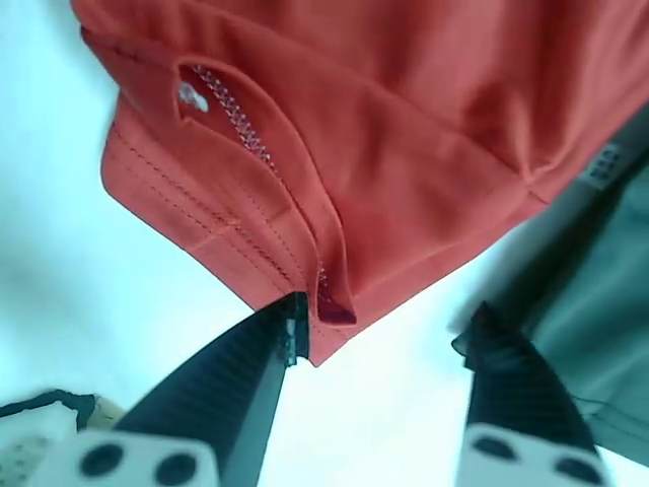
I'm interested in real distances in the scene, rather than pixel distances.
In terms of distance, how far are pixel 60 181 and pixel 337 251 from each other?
9.6 centimetres

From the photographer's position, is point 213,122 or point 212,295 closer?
point 213,122

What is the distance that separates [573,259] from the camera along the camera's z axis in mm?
146

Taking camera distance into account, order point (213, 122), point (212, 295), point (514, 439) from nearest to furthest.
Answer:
point (514, 439), point (213, 122), point (212, 295)

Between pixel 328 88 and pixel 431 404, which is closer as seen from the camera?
pixel 328 88

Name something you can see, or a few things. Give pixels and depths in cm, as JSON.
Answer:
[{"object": "red shirt", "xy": [385, 152], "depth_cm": 14.3}, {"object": "dark green shirt", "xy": [598, 325], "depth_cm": 14.9}]

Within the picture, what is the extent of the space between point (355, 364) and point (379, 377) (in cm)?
1.2

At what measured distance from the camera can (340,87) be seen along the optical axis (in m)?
0.137

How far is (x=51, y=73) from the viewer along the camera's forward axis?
140mm

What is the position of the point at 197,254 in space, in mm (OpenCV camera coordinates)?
(-49, 4, 163)

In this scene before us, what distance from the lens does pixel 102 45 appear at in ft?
0.414

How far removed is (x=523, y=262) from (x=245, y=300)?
0.103 meters

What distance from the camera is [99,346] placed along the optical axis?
18.2 cm

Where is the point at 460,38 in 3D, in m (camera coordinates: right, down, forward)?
(0.036, -0.058, 0.130)

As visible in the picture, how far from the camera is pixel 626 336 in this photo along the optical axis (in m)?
0.149

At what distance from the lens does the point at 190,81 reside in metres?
0.133

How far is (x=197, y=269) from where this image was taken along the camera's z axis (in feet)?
0.550

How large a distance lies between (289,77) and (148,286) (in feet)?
0.304
